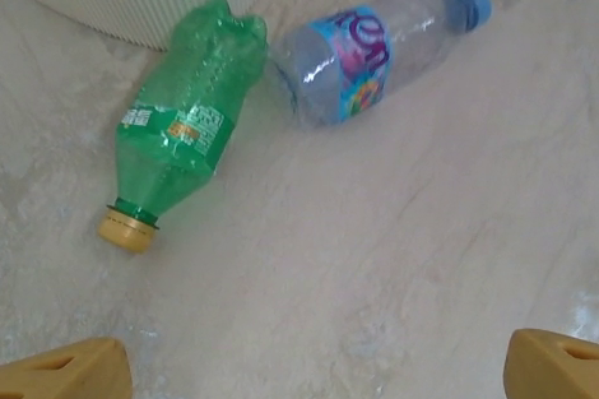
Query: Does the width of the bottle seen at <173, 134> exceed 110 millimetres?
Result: no
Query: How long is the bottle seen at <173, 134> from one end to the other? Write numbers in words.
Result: one hundred fifty-two millimetres
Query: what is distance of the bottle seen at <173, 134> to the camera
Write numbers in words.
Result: two hundred seventy-five millimetres
